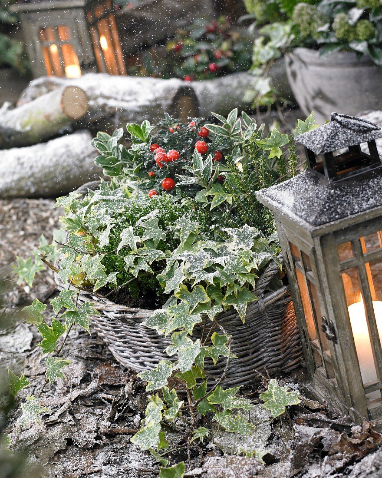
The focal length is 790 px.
How long is the variegated ivy leaf at pixel x=229, y=399 physically, in centimetres? 5.5 centimeters
Tell me the width of the planter in basket at pixel x=178, y=267 in the real world. (in centimetres) 36.2 centimeters
The cut log end at pixel x=74, y=103 width, in centimetres? 8.2 centimeters
How much distance separates the camera from the wicker basket at pixel x=247, y=339, in centimetres? 106.2 centimeters
Which is the more distant of the cut log end at pixel x=74, y=103 and the planter in basket at pixel x=178, y=267? The cut log end
